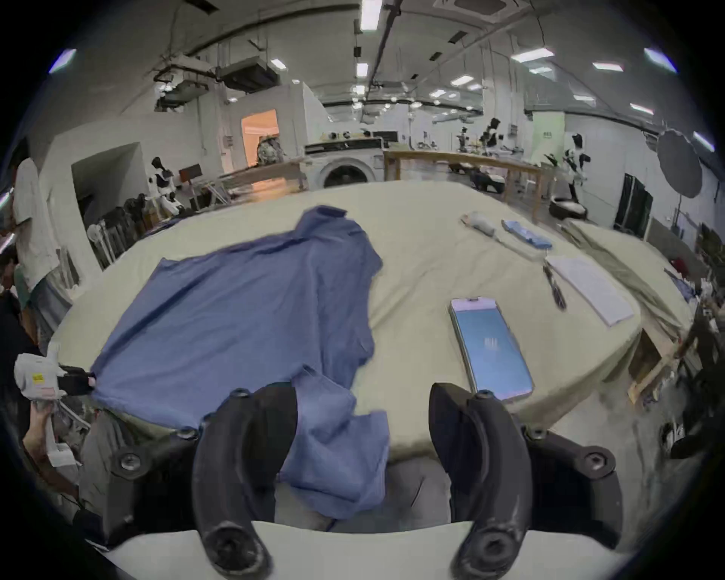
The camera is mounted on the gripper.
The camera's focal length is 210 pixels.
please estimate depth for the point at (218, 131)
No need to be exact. The point at (218, 131) sits about 392cm away.
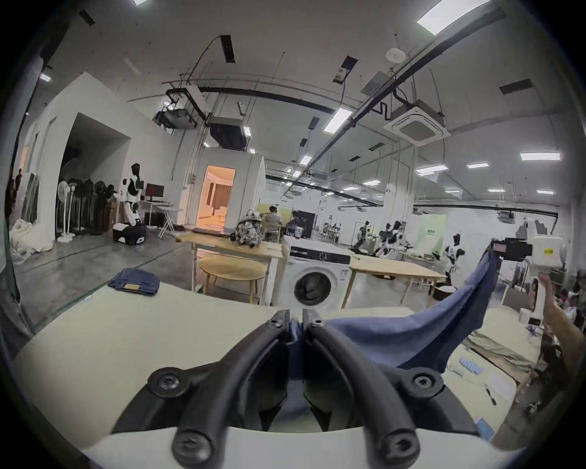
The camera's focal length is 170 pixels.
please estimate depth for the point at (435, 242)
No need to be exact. The point at (435, 242) sits about 393cm away.
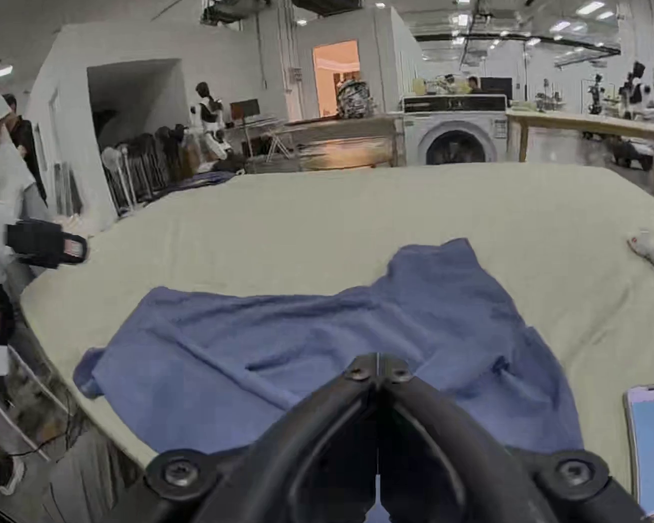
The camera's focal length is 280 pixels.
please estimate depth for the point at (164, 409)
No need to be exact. The point at (164, 409) sits about 30cm away.
